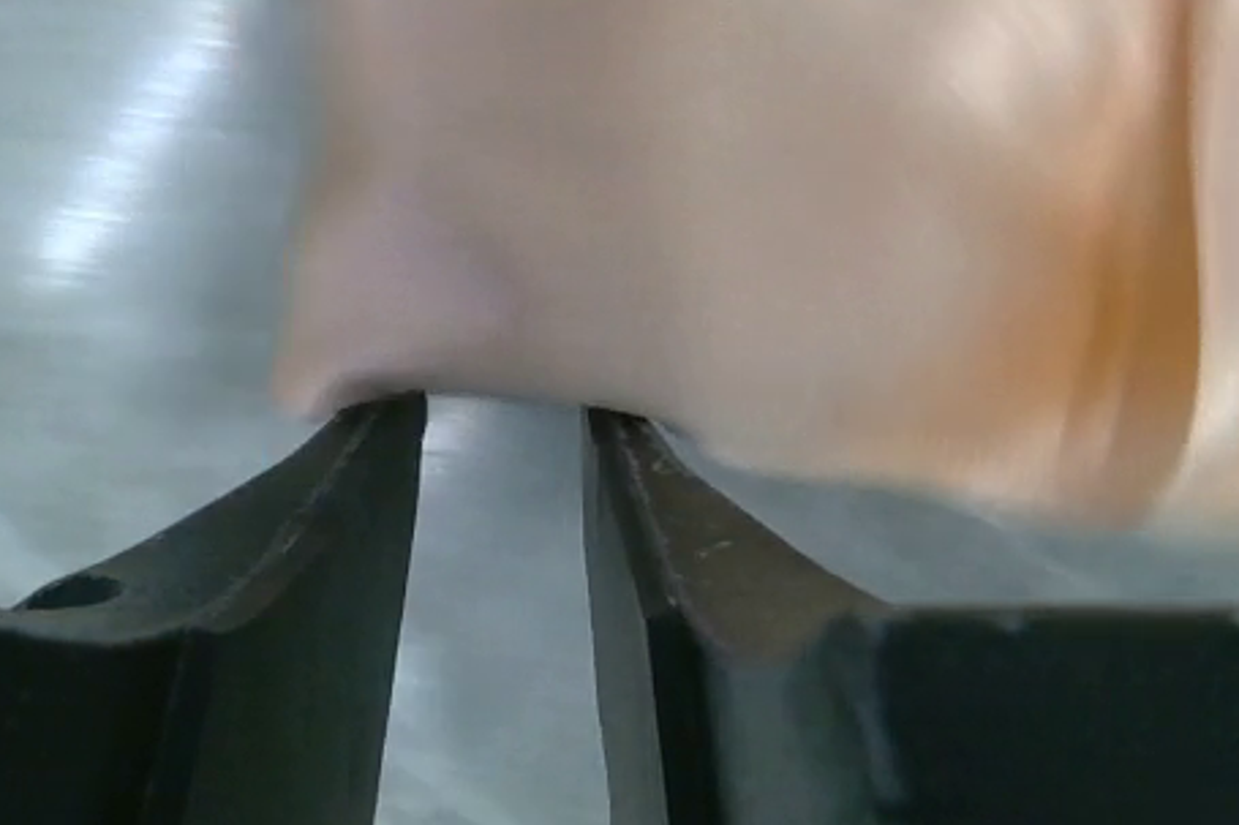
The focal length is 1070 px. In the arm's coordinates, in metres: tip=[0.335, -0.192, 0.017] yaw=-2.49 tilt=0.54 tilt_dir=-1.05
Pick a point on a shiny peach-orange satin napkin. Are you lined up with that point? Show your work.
Shiny peach-orange satin napkin: at (867, 53)
Where the gripper would land: (497, 392)
Offset right in the image ≈ 0.048 m
Offset up in the image ≈ 0.048 m
Image right, in the arm's axes = (cos(yaw), sin(yaw)) = (cos(-2.49), sin(-2.49)) = (-0.795, -0.606)
Image up, in the arm's axes = (-sin(yaw), cos(yaw)) = (0.606, -0.795)
Move = offset right · image right + offset up · image up = 0.048 · (-0.795, -0.606) + 0.048 · (0.606, -0.795) = (-0.009, -0.067) m
New position = tip + move = (0.335, -0.192) + (-0.009, -0.067) = (0.326, -0.259) m
Length of the move = √((-0.009)² + (-0.067)²) = 0.068 m
Lined up (within 0.02 m)? 0.068 ≥ 0.02, so no
